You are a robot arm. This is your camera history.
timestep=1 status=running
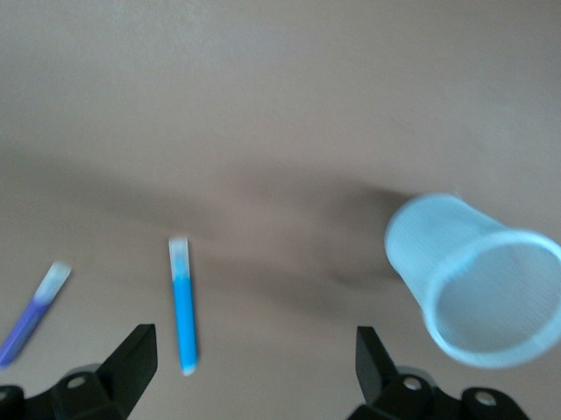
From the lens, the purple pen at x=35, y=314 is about 11.9 inches away.
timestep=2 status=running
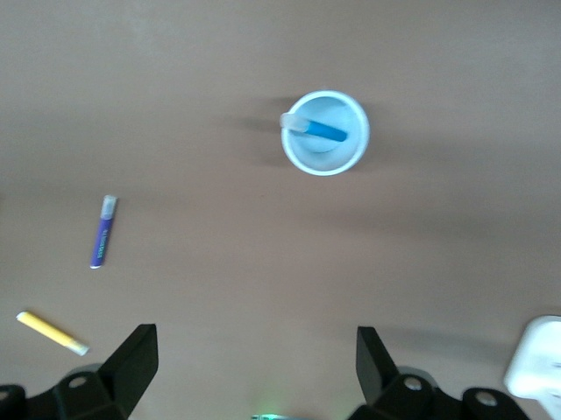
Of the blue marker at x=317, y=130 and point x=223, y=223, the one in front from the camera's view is the blue marker at x=317, y=130.
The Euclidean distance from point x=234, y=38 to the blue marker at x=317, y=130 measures 6.4 inches.
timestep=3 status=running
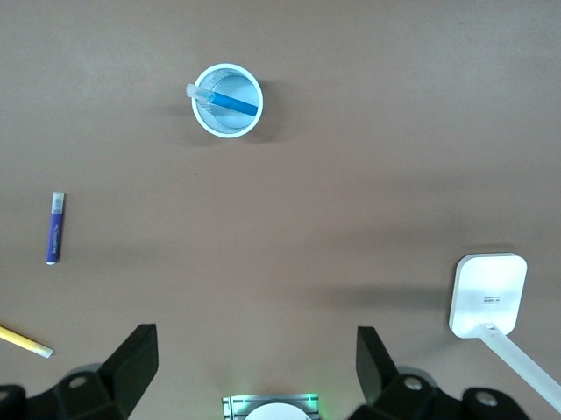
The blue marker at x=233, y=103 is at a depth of 18.2 inches.
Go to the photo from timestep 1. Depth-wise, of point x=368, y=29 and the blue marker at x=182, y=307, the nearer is point x=368, y=29.
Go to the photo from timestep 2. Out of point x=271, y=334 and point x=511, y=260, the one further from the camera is point x=271, y=334.
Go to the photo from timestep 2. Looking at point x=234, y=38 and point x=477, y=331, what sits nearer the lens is point x=234, y=38.
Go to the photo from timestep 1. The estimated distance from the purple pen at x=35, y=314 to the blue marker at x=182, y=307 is 5.2 inches.
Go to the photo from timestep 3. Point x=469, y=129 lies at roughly 21.1 inches from the camera.
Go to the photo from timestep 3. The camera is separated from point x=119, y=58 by 19.7 inches.
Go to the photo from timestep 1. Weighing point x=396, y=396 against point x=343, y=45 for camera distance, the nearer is point x=396, y=396.
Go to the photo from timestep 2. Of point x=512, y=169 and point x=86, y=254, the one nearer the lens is point x=512, y=169.
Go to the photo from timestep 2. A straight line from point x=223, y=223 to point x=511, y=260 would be 17.3 inches long.
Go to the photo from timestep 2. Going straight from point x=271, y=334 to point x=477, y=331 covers 13.6 inches.
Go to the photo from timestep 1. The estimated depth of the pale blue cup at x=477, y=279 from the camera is 10.9 inches.
